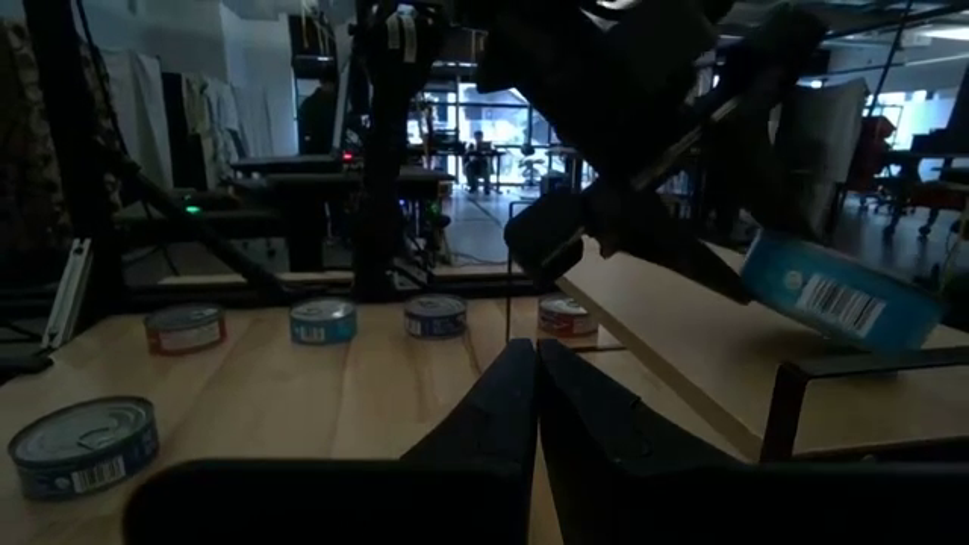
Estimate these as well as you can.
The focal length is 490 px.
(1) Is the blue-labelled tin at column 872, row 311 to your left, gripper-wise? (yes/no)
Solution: No
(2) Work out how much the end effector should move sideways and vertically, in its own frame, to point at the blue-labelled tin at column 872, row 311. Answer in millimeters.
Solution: It's 166 millimeters right and 38 millimeters down in the gripper's frame.
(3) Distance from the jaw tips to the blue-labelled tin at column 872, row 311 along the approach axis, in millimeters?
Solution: Close to 109 millimeters.
